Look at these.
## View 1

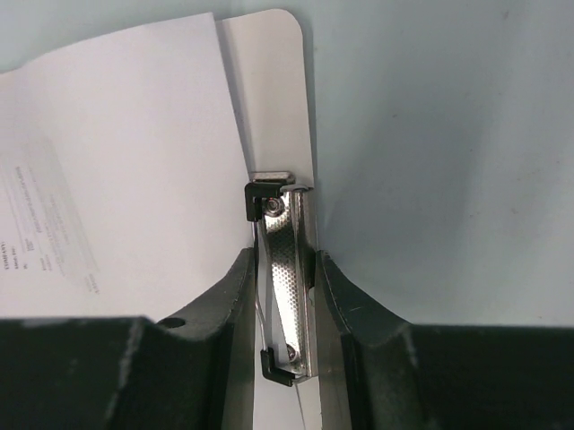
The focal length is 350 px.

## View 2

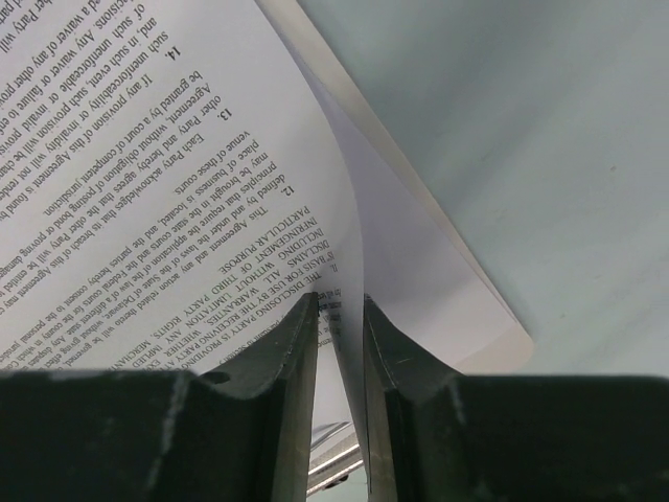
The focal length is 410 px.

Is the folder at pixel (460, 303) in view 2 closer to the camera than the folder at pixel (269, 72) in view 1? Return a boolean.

False

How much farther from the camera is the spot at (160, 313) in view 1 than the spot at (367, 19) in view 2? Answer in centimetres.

7 cm.

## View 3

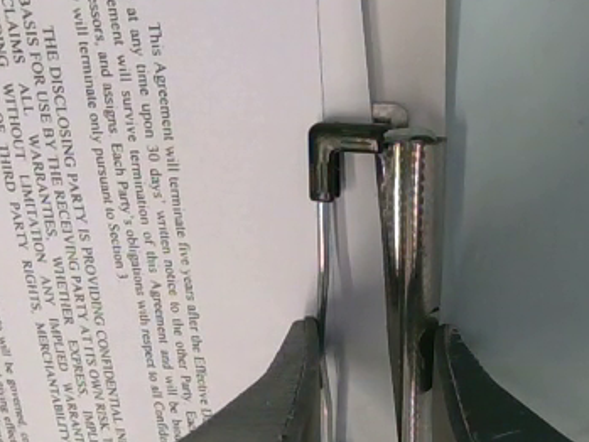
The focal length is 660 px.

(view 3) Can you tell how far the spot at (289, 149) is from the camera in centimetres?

Approximately 14 cm.

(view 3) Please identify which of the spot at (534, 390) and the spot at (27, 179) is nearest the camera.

The spot at (534, 390).

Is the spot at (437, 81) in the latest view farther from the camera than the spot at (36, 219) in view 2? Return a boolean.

False

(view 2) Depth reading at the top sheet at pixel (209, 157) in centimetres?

Approximately 14 cm.

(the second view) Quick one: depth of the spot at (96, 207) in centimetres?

Approximately 15 cm.

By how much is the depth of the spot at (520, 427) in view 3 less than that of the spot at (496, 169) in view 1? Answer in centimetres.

3 cm.

